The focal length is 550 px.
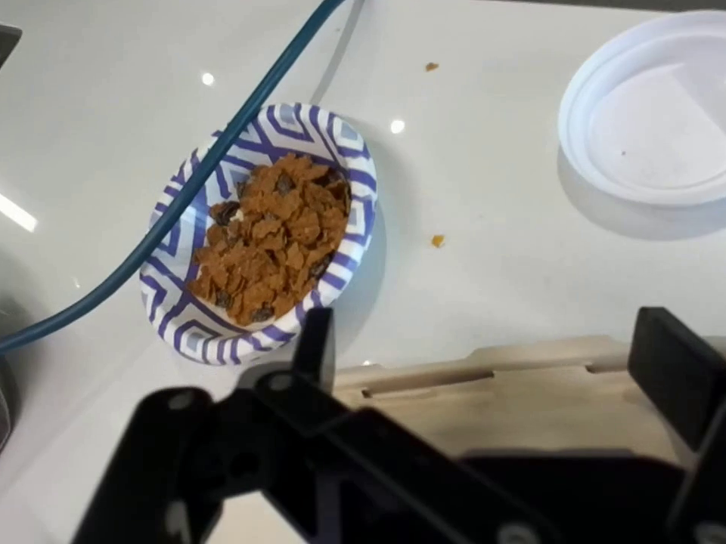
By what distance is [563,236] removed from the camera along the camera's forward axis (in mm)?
246

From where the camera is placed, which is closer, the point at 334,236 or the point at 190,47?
the point at 334,236

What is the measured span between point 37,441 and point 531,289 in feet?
1.065

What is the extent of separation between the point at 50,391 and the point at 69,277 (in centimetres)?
8.6

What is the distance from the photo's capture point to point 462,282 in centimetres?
26.1

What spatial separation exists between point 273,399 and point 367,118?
0.811 ft

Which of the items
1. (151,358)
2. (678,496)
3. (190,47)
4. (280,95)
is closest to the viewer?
(678,496)

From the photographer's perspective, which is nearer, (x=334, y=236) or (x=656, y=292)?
(x=656, y=292)

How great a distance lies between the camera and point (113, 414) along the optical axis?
33.9 centimetres

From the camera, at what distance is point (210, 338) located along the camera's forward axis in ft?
0.926

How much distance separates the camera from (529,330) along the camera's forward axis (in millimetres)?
238

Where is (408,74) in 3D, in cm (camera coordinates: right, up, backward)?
(2.7, 11.6, -32.5)

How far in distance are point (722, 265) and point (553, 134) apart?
97mm

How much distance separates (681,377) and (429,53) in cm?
24.7

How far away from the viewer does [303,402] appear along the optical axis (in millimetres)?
109

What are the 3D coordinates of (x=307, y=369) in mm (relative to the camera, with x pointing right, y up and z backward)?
(-13, -22, -126)

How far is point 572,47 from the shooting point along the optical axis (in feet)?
0.913

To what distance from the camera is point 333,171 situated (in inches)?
12.01

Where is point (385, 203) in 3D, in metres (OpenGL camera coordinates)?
(0.012, 0.037, -0.299)

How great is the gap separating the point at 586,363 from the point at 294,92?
0.254 meters

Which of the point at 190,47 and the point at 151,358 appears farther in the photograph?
the point at 190,47

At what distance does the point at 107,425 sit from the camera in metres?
0.338

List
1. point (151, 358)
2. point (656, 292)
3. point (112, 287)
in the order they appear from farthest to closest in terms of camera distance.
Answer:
point (151, 358) > point (112, 287) > point (656, 292)
